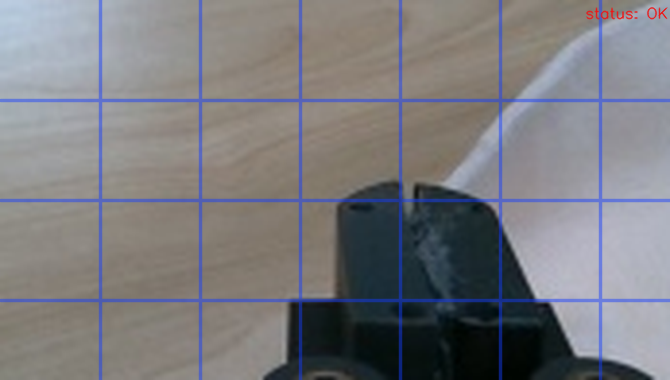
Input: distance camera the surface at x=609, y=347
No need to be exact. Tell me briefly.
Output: 16 cm.
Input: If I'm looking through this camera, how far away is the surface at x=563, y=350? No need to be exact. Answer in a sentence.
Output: Its depth is about 9 cm.
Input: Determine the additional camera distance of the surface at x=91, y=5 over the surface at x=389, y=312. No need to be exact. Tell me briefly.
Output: Looks like 17 cm.
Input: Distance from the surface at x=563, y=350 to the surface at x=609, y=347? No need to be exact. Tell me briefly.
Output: About 7 cm, straight-line.
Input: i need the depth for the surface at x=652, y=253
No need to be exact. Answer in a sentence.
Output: The surface at x=652, y=253 sits about 16 cm away.
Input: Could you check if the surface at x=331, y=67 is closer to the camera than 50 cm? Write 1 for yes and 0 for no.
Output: 1
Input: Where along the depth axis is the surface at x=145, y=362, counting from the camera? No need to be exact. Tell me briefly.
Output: Looks like 18 cm.
